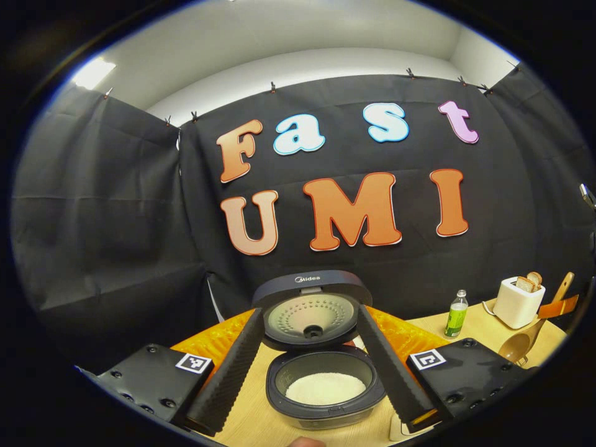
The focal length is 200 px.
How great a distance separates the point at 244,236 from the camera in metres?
0.92

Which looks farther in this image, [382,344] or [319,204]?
[319,204]

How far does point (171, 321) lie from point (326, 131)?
1.20 metres

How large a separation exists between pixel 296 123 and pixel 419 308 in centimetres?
107.7

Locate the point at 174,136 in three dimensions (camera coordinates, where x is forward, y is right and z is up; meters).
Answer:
(0.994, -0.812, 0.642)

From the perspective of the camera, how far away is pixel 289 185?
2.705 feet

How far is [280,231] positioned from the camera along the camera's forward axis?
84.6 cm

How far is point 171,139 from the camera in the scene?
3.194 feet

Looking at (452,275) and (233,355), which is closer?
(233,355)

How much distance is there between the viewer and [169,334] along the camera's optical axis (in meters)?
0.62

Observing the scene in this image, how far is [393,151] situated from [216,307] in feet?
4.26

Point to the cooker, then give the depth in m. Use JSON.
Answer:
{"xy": [320, 360], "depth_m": 0.342}

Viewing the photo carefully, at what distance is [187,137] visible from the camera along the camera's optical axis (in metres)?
1.03

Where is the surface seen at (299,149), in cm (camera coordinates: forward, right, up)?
(81.4, 0.5, 36.9)

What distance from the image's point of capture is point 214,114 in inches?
38.86

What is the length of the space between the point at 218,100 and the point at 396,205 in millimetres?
1296

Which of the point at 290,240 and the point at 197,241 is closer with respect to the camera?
the point at 290,240

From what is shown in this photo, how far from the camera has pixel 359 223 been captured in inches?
28.70
